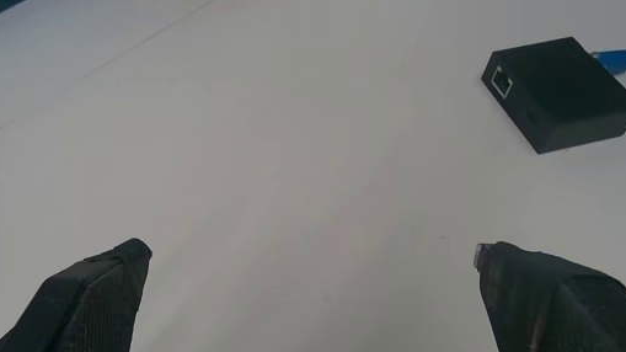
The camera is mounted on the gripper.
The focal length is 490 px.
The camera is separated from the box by 8.5 in.
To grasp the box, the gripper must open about 2.4 in.
